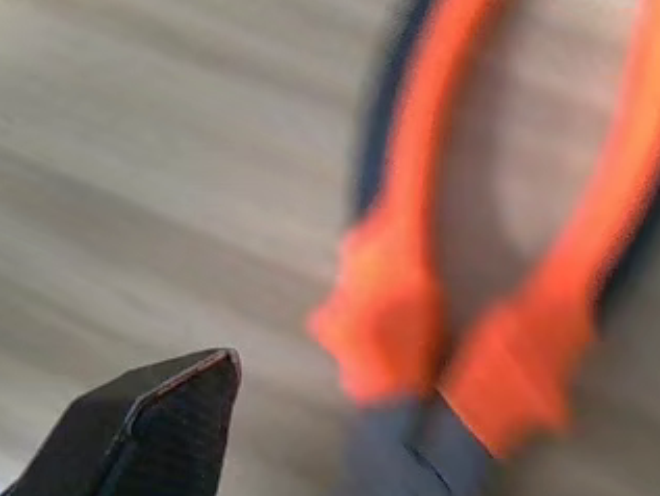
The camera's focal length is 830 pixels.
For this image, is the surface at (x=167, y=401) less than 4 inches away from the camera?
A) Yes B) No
A
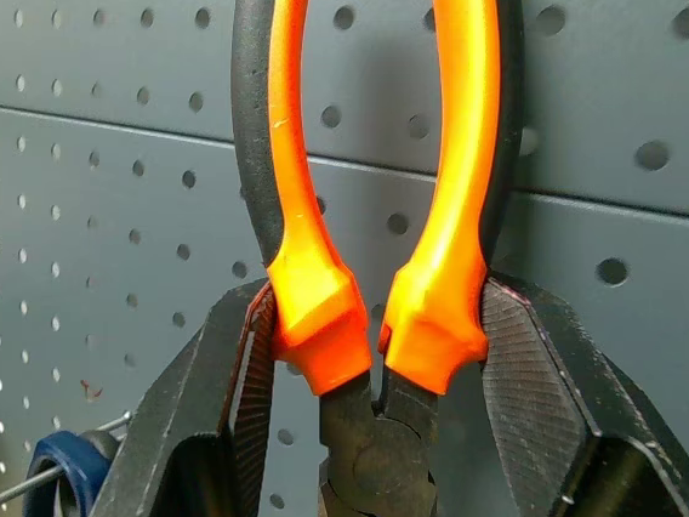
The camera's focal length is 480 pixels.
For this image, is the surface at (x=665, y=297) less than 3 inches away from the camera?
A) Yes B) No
B
